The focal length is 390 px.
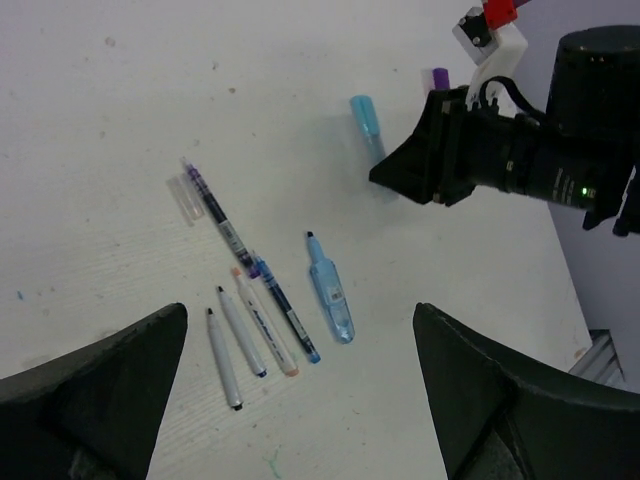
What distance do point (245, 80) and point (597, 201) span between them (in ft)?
1.064

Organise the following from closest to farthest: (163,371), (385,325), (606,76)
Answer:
(163,371), (606,76), (385,325)

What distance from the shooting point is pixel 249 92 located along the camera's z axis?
1.276ft

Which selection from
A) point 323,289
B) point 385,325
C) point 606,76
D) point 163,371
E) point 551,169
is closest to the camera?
point 163,371

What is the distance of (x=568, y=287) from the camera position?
672 mm

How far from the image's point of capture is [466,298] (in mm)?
516

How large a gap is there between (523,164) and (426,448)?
1.062 feet

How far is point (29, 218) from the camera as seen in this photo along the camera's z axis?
0.272 meters

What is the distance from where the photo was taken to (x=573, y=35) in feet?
0.796

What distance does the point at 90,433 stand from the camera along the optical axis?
84 millimetres

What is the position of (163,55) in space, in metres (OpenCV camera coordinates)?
(-0.146, -0.168, 0.346)

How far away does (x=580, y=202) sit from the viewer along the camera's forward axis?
27.6cm

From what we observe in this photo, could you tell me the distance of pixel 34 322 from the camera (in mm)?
263

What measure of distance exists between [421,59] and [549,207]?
38.2 cm

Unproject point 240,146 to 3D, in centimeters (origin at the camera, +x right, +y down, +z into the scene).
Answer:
(-8.2, -9.2, 37.3)

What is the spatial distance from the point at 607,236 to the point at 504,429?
0.742 metres

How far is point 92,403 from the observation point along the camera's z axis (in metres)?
0.085

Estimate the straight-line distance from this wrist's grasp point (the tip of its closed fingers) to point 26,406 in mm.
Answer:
93

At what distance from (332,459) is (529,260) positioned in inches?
17.39

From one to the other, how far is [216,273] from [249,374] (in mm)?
93

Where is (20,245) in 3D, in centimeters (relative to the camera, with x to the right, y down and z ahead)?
(-21.2, 0.2, 26.7)

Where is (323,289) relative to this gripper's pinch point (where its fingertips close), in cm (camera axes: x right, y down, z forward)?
(0.6, 2.1, 23.6)

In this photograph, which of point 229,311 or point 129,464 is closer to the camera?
point 129,464

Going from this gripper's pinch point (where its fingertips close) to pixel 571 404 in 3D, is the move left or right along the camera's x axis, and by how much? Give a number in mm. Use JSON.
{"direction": "right", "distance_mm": 45}

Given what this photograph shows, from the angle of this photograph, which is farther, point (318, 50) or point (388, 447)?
point (318, 50)

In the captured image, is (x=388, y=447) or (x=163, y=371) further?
(x=388, y=447)

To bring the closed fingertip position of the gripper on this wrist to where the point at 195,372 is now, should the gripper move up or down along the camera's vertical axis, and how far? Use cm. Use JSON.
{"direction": "down", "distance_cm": 8.1}
